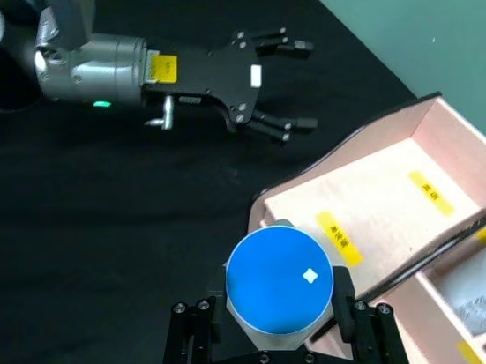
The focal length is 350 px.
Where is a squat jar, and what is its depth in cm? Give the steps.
Location: (279, 286)
Edge pixels: (225, 287), (332, 287)
Size in the image = 332 − 225 = 107 px
Physical size ≈ 4.7 cm
Distance from the camera = focal length × physical size ÷ size in the image = 350 × 4.7 ÷ 107 = 15.4 cm
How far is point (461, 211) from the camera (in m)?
0.304
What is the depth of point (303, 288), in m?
0.152
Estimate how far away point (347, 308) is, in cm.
14.2
